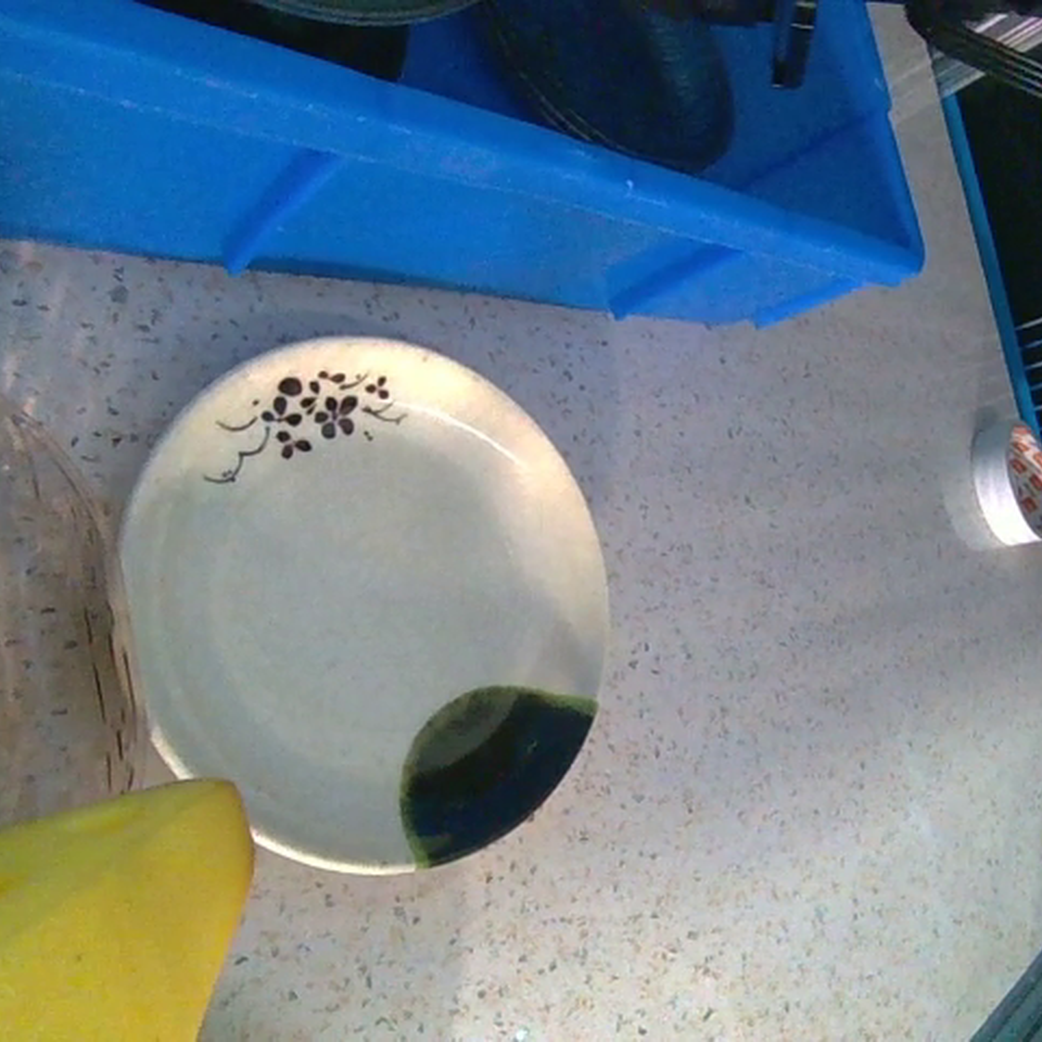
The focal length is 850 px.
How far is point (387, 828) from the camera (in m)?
0.23
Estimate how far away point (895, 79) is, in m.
0.65
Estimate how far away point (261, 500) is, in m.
0.23
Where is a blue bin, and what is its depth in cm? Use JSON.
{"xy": [116, 124], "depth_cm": 16.0}
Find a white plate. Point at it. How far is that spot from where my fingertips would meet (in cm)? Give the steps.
Where the fingertips would meet: at (651, 830), depth: about 9.3 cm
White plate: at (348, 565), depth: about 24.6 cm
Forward = object depth - fingertip depth = 24.6 - 9.3 = 15.3 cm
Right of the fingertips: about -8.6 cm
Down from the fingertips: about -2.1 cm
Distance = sqrt(forward^2 + right^2 + down^2) = sqrt(15.3^2 + (-8.6)^2 + (-2.1)^2) = 17.7 cm
